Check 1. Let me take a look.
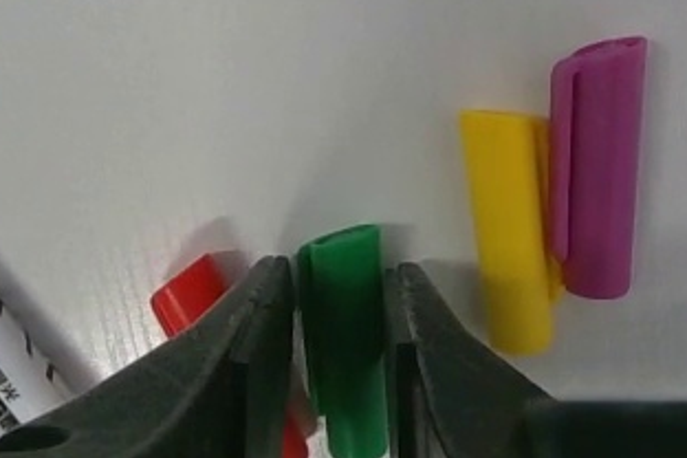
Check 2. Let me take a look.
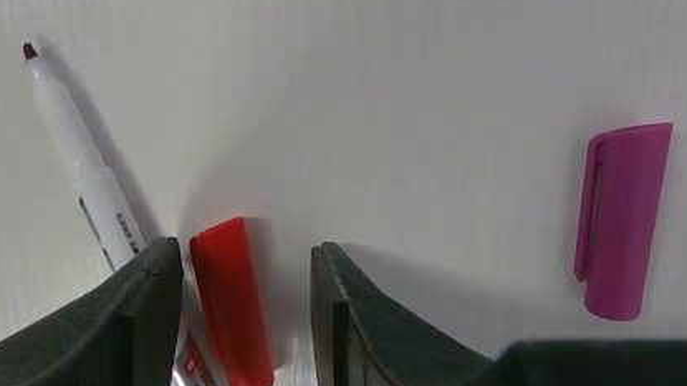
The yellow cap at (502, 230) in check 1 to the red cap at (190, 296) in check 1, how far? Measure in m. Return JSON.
{"result_m": 0.053}

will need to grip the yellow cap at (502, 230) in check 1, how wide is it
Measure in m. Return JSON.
{"result_m": 0.012}

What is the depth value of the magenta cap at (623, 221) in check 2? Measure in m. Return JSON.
{"result_m": 0.132}

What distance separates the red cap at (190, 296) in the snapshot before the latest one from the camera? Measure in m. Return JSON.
{"result_m": 0.145}

